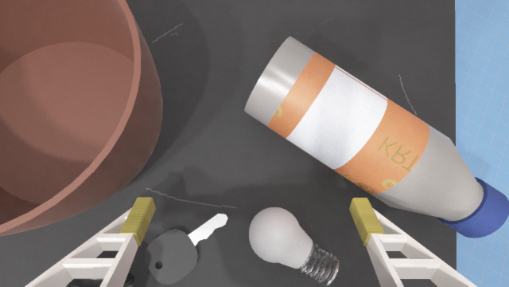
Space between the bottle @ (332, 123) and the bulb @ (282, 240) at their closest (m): 0.032
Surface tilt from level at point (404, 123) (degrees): 16
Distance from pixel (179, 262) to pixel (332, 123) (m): 0.108
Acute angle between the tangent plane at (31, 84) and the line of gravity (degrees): 90
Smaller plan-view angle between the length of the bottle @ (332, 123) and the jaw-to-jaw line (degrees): 33
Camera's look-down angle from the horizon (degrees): 77
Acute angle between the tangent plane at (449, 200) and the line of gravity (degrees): 50
